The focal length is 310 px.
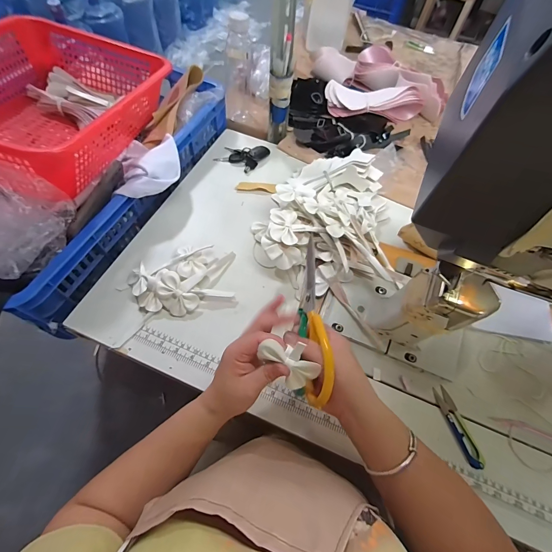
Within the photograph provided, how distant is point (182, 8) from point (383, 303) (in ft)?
8.32

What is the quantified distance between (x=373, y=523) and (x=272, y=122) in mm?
682

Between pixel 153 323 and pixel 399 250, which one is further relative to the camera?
pixel 399 250

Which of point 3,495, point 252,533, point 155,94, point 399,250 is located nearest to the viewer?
point 252,533

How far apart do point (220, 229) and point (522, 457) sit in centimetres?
56.2

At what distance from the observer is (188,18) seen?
2.12 meters

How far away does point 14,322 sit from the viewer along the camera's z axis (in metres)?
1.11

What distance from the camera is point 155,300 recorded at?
47.6cm

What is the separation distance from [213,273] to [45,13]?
1863mm

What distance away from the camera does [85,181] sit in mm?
522

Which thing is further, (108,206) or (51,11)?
(51,11)

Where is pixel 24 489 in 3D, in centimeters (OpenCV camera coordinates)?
(-77.4, 65.8, 95.7)

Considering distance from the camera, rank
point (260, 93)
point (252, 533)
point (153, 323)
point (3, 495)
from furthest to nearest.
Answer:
point (3, 495) > point (260, 93) > point (153, 323) > point (252, 533)

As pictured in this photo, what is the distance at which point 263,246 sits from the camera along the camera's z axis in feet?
1.60

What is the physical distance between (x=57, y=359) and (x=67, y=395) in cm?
13.3

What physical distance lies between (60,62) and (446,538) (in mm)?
1030

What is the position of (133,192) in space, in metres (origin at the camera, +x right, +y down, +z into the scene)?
(-0.237, -0.139, 0.519)

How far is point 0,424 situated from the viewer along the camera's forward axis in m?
1.01

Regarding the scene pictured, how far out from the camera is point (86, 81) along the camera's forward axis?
2.252ft

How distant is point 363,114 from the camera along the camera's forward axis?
73.7 centimetres

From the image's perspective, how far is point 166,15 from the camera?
1.93 m

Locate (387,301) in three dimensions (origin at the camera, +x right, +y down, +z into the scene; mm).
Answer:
(173, 39, 482)
